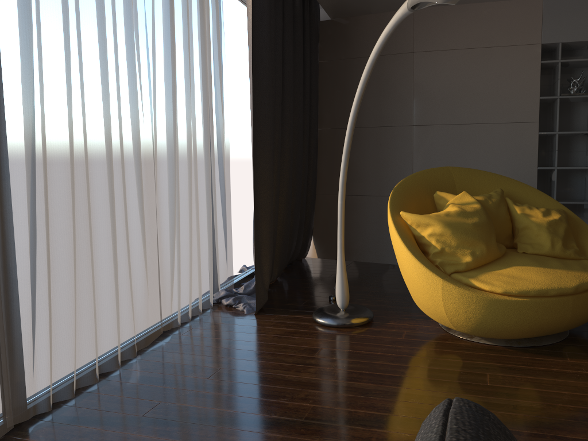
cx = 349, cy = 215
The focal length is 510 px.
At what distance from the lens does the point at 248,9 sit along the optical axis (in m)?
3.32

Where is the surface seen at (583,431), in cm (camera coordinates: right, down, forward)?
(90, 83, 194)

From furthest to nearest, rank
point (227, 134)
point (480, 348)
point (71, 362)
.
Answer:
point (227, 134) → point (480, 348) → point (71, 362)

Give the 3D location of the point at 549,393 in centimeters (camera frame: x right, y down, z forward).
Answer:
(90, 80, 226)

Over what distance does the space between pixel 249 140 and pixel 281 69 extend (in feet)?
2.79

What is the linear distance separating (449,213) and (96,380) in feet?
6.71

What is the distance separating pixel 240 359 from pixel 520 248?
1.81 metres

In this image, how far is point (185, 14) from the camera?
317cm

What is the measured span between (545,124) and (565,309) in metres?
2.76

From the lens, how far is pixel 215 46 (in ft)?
11.9

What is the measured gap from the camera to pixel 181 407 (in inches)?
84.8

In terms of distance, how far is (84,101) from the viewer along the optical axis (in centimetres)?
228

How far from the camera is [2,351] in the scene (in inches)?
73.7

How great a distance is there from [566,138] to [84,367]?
4.47 meters

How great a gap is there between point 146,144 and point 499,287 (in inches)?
81.5

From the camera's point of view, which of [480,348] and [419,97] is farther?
[419,97]

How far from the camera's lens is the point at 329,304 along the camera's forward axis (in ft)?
12.2

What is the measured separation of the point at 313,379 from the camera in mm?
2427

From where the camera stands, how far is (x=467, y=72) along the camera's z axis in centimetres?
476

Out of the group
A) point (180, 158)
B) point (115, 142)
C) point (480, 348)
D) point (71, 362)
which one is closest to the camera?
point (71, 362)

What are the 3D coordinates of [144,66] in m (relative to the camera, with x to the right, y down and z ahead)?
(-1.12, -0.82, 2.78)

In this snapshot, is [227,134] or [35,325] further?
[227,134]

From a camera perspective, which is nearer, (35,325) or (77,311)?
(35,325)
